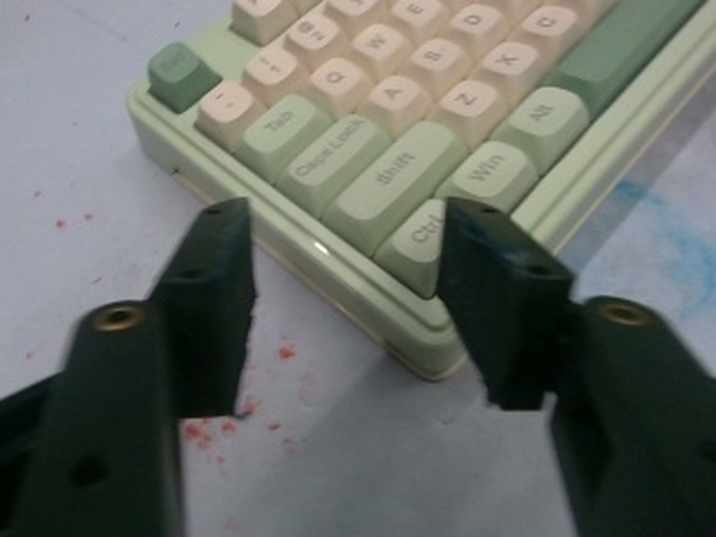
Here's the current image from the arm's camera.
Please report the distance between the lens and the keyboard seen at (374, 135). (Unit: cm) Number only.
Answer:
13.5
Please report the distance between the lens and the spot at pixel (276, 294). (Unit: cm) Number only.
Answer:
14.9
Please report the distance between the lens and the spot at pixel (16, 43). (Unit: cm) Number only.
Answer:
24.9
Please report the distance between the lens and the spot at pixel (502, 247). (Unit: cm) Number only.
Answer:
8.4
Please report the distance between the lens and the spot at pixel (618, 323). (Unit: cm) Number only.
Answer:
7.5
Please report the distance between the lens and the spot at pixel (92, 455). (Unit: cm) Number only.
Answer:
5.2
